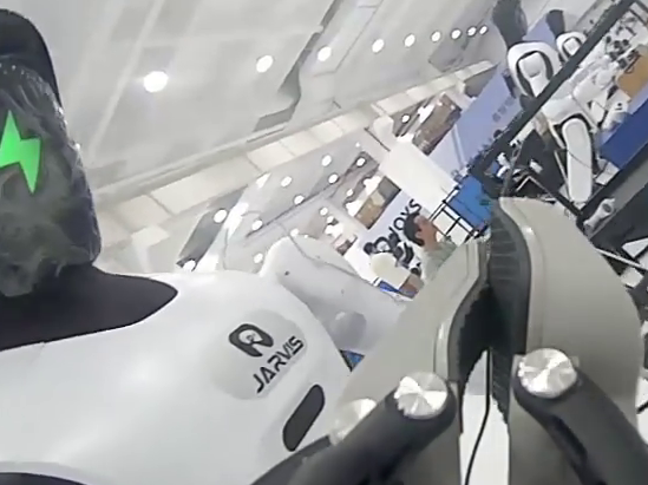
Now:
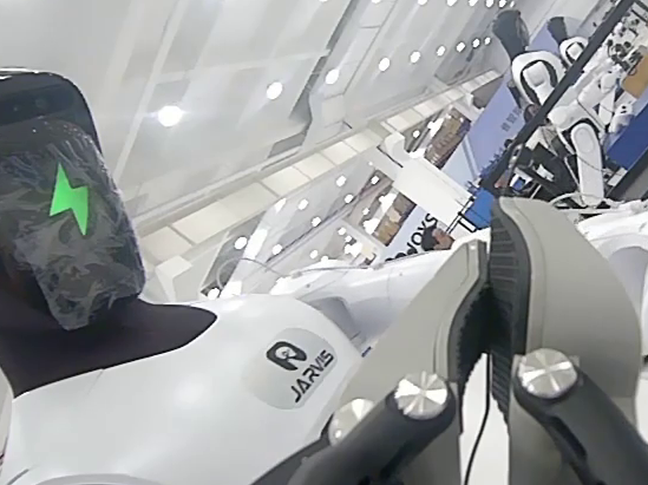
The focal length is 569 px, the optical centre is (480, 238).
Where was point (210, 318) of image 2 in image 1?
[170, 293]
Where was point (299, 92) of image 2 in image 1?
[289, 67]
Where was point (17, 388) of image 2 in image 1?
out of view
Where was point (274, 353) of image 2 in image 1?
[237, 336]
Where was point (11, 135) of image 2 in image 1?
out of view
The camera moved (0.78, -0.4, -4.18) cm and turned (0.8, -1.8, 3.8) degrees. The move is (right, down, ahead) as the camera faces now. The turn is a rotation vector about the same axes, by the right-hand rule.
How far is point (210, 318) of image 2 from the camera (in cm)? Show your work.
Match in image 1: (170, 293)
Lens distortion: too large to triangulate
Depth by eye ≈ 51.1 cm
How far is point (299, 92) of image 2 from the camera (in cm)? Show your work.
Match in image 1: (289, 67)
Lens distortion: too large to triangulate
Depth by eye ≈ 640.8 cm
